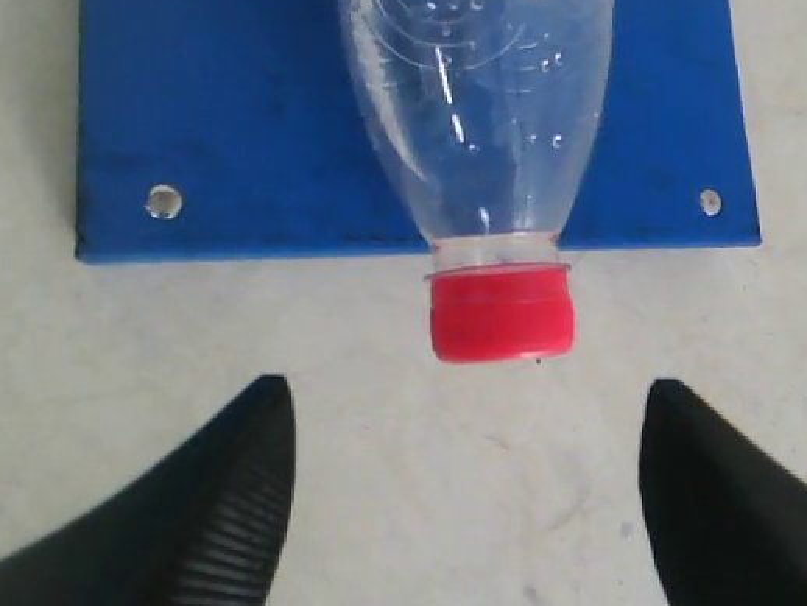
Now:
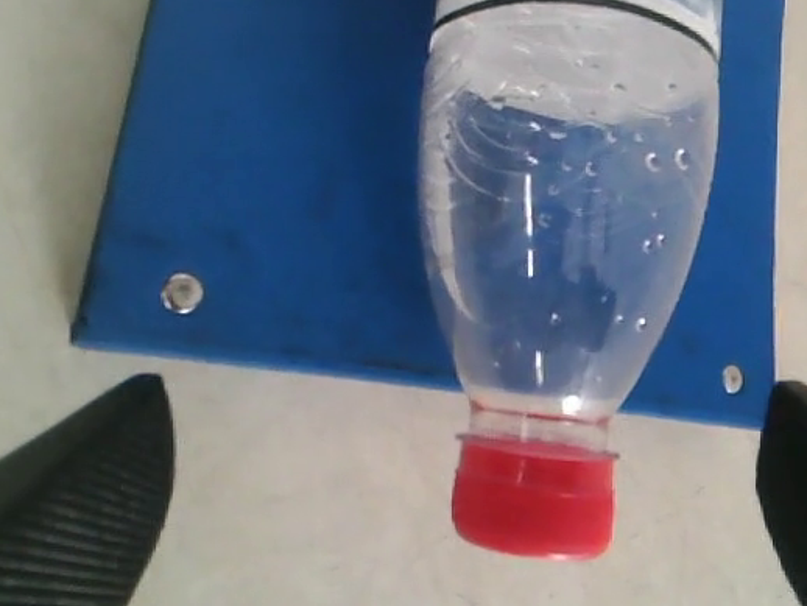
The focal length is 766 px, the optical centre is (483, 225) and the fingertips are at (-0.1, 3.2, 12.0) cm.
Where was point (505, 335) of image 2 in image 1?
[447, 179]
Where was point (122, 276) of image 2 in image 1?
[107, 195]
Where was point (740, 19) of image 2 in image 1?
out of view
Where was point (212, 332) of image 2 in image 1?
[199, 232]
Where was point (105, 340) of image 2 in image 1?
[105, 252]
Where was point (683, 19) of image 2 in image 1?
out of view
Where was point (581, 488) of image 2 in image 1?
[536, 294]
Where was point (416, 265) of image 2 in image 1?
[364, 141]
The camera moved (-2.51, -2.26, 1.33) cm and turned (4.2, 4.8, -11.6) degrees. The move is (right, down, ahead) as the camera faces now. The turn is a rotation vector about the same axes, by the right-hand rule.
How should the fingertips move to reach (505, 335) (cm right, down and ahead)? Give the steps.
Match in image 1: (447, 179)
Lens distortion: small
Without the rotation = (447, 179) rotated by (-4.2, -4.8, 11.6) degrees = (387, 222)
Parallax in x = 387 - 505 = -118 px
Pixels from centre = 387 - 483 = -96 px
Depth = (focal length * move right - pixels from centre * move ahead) / parallax = (766 * (-2.51) - (-96) * 1.33) / (-118) = (-1922.66 - (-127.68)) / (-118) = -1794.98 / (-118) = 15.2 cm
Right of the camera = (x - centre x) * depth / focal length = (505 - 483) * 15.2 / 766 = 0.4 cm
Down from the camera = (y - centre y) * depth / focal length = (335 - 225) * 15.2 / 766 = 2.2 cm
Offset = (right, down, depth) - fingertips = (0.4, 2.2, 15.2) - (-0.1, 3.2, 12.0) = (0.5, -1.0, 3.2) cm
Between the fingers? no
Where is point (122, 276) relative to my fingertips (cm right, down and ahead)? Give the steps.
Match in image 1: (107, 195)
Lens distortion: small
Without the rotation = (107, 195) rotated by (-4.2, -4.8, 11.6) degrees = (35, 166)
Parallax in y = 166 - 276 = -110 px
Pixels from centre = 166 - 225 = -59 px
Depth = (focal length * move down - pixels from centre * move ahead) / parallax = (766 * (-2.26) - (-59) * 1.33) / (-110) = (-1731.16 - (-78.47)) / (-110) = -1652.69 / (-110) = 15.0 cm
Right of the camera = (x - centre x) * depth / focal length = (122 - 483) * 15.0 / 766 = -7.1 cm
Down from the camera = (y - centre y) * depth / focal length = (276 - 225) * 15.0 / 766 = 1.0 cm
Offset = (right, down, depth) - fingertips = (-7.1, 1.0, 15.0) - (-0.1, 3.2, 12.0) = (-7.0, -2.2, 3.0) cm
Between the fingers? no
